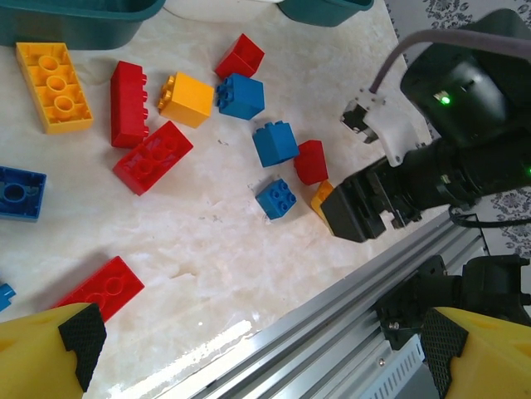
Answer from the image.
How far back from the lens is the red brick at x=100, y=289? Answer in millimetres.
231 millimetres
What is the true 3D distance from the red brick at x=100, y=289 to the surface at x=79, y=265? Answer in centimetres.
3.0 centimetres
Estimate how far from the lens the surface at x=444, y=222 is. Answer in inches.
23.8 inches
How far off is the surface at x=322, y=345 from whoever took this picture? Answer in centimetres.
37.1 centimetres
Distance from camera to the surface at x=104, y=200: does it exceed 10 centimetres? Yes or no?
yes
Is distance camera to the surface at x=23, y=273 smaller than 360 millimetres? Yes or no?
yes
